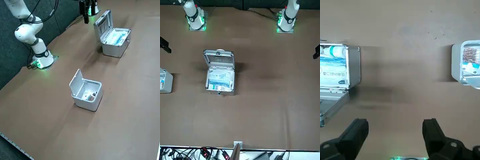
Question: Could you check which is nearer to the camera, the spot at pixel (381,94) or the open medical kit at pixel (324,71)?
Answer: The open medical kit at pixel (324,71).

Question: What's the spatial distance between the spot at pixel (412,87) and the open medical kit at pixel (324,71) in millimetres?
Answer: ~347 mm.

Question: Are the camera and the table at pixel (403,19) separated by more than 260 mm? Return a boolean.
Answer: True

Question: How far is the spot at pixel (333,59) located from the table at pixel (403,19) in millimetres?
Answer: ~304 mm.

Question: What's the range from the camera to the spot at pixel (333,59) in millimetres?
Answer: ~467 mm.

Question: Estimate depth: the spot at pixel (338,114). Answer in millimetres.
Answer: ~629 mm.

